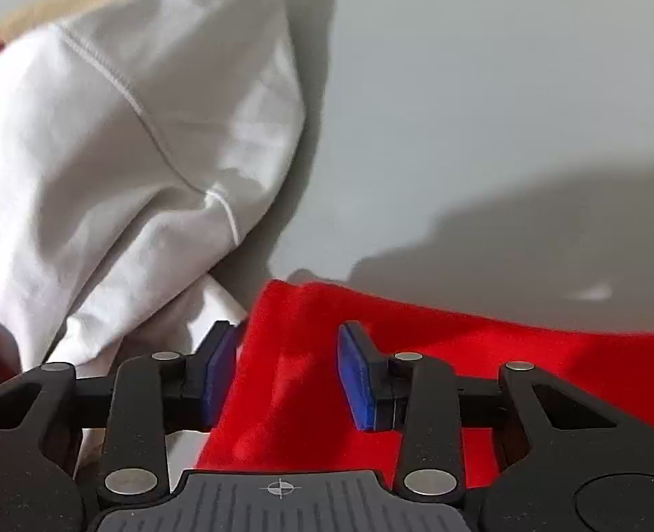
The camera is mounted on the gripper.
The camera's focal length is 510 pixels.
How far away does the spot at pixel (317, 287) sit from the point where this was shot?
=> approximately 20.5 cm
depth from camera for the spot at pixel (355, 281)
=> approximately 21.5 cm
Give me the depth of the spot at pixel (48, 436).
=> approximately 6.6 cm
